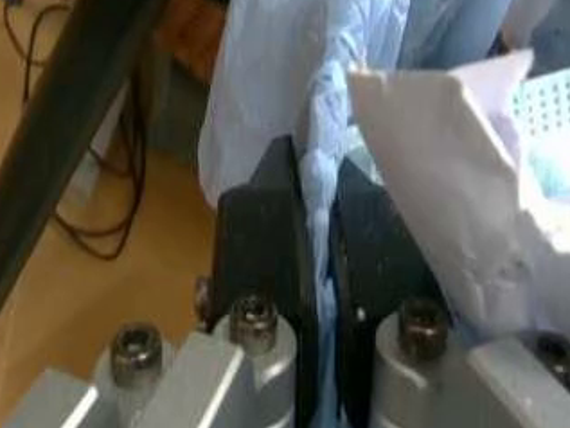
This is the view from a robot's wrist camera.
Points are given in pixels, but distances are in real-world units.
line length the point at 409,419 to the point at 299,162:
1.8 inches
line length the point at 33,337 to the point at 389,241:
35.1 inches
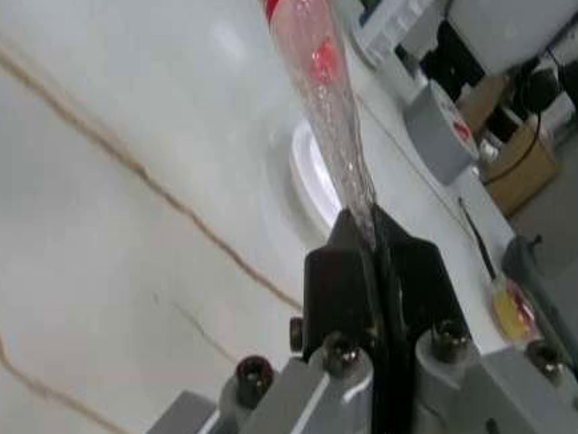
line length the point at 569,425 to the point at 37,9:
10.2 inches
line length the point at 100,312 to the point at 229,169:
4.5 inches
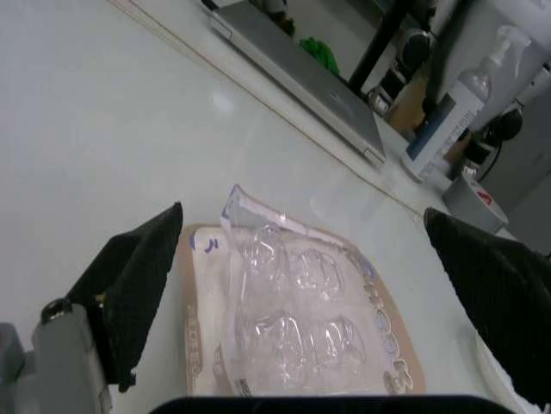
line length the point at 208,247 to the point at 125,91:
5.2 inches
line length the point at 405,166 to the point at 108,223:
19.5 inches
